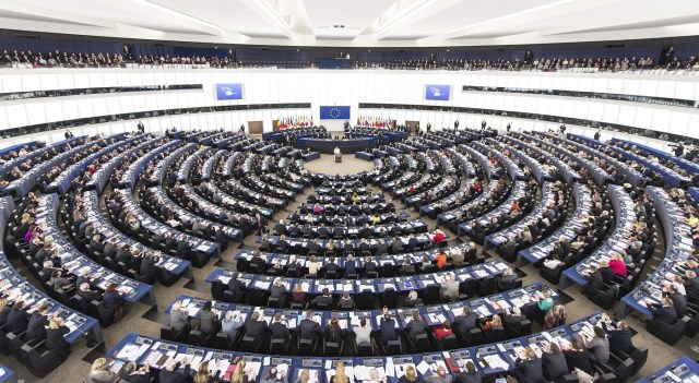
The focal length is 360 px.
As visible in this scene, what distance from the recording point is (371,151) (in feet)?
118

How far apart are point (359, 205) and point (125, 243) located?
36.3 feet

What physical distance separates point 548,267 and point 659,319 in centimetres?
350

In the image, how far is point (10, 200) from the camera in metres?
17.1

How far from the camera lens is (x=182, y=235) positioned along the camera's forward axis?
15.0 meters

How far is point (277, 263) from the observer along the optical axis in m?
12.9

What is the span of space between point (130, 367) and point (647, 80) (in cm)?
3884

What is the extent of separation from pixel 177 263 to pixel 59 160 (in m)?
17.4

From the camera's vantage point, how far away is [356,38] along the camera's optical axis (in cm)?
4678

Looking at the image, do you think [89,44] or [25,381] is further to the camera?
[89,44]

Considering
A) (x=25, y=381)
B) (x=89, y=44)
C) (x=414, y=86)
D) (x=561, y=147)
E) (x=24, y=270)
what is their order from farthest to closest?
(x=414, y=86), (x=89, y=44), (x=561, y=147), (x=24, y=270), (x=25, y=381)

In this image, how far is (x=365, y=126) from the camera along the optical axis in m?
45.5

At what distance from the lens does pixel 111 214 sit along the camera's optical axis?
17.3 m

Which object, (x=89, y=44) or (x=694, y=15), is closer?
(x=694, y=15)

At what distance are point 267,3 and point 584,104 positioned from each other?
99.8 ft

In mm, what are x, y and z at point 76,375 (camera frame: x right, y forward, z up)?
(-6979, 9320, -4727)

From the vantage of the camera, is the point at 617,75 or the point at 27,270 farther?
the point at 617,75

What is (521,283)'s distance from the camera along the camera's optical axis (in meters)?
12.8

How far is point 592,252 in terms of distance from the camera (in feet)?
47.0

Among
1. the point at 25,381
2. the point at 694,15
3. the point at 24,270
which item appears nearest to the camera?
the point at 25,381

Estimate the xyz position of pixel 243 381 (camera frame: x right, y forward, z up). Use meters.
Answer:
(-2.22, 7.59, -3.96)

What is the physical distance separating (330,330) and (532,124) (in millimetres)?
38288

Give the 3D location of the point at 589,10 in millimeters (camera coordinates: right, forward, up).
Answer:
(13072, 19844, 9886)
